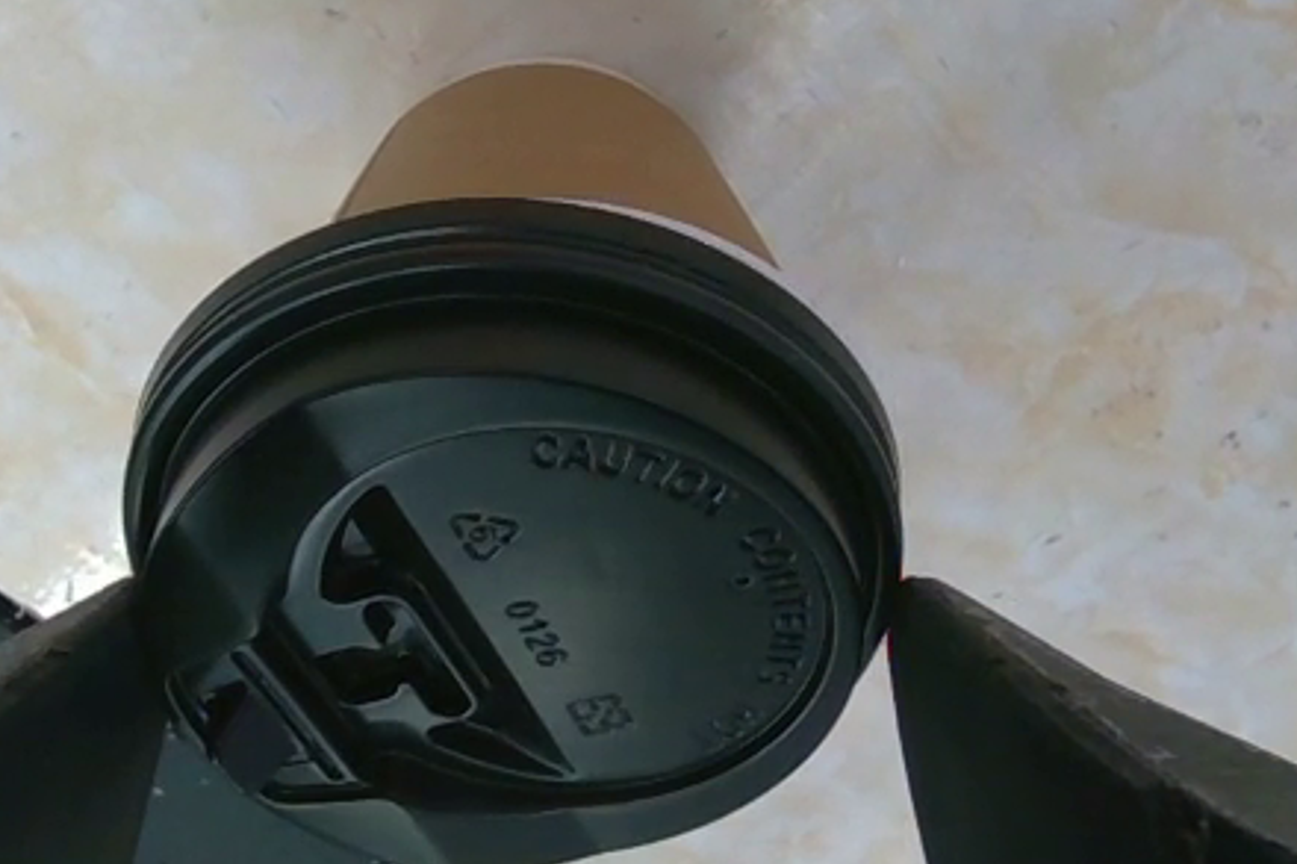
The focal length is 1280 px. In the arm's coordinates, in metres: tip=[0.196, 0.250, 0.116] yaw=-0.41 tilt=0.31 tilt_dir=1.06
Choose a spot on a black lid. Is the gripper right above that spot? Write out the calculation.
Black lid: pixel (514, 505)
Spot straight below the gripper: (530, 594)
Offset right in the picture ≈ -0.002 m
Offset up in the picture ≈ 0.020 m
Picture right, in the arm's axes = (cos(yaw), sin(yaw)) = (cos(-0.41), sin(-0.41)) = (0.917, -0.399)
Picture up, in the arm's axes = (-sin(yaw), cos(yaw)) = (0.399, 0.917)
Move = offset right × picture right + offset up × picture up = -0.002 × (0.917, -0.399) + 0.020 × (0.399, 0.917) = (0.006, 0.019) m
Goal = tip + move = (0.196, 0.250) + (0.006, 0.019) = (0.202, 0.269) m
Length of the move = √(0.006² + 0.019²) = 0.01992 m
Lined up (within 0.02 m)? 0.01992 < 0.02, so yes
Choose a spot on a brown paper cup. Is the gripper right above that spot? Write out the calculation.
Brown paper cup: pixel (532, 131)
Spot straight below the gripper: (530, 594)
Offset right in the picture ≈ 0.001 m
Offset up in the picture ≈ 0.035 m
Picture right, in the arm's axes = (cos(yaw), sin(yaw)) = (cos(-0.41), sin(-0.41)) = (0.917, -0.399)
Picture up, in the arm's axes = (-sin(yaw), cos(yaw)) = (0.399, 0.917)
Move = offset right × picture right + offset up × picture up = 0.001 × (0.917, -0.399) + 0.035 × (0.399, 0.917) = (0.015, 0.032) m
Goal = tip + move = (0.196, 0.250) + (0.015, 0.032) = (0.211, 0.282) m
Length of the move = √(0.015² + 0.032²) = 0.035 m
Lined up (within 0.02 m)? 0.035 ≥ 0.02, so no
